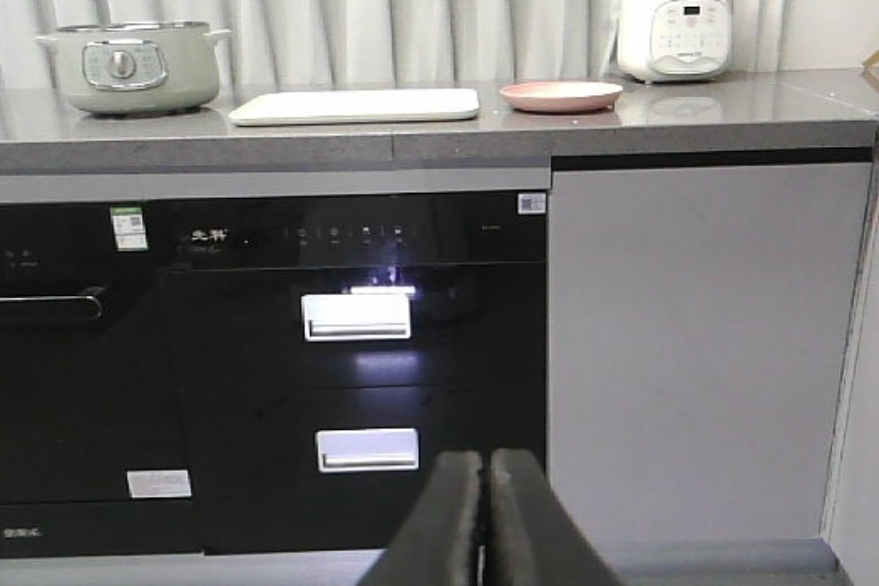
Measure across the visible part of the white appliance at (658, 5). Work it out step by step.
True span: about 20.3 cm
Opposite edges: (620, 5), (730, 5)
Apparent span = 730 - 620 = 110 px
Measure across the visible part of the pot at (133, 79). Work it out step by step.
True span: about 14.3 cm
Opposite edges: (133, 22), (133, 113)
Apparent span = 113 - 22 = 91 px
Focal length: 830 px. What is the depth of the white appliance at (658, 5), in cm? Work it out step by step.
Distance = focal length * true span / apparent span = 830 * 20.3 / 110 = 153.2 cm
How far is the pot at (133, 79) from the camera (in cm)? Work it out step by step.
Distance = focal length * true span / apparent span = 830 * 14.3 / 91 = 130.4 cm
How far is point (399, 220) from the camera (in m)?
1.219
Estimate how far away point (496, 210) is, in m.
1.214
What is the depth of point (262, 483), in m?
1.388
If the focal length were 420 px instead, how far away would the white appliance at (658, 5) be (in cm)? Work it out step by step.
Distance = focal length * true span / apparent span = 420 * 20.3 / 110 = 77.5 cm
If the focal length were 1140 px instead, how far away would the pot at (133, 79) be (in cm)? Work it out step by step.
Distance = focal length * true span / apparent span = 1140 * 14.3 / 91 = 179.1 cm
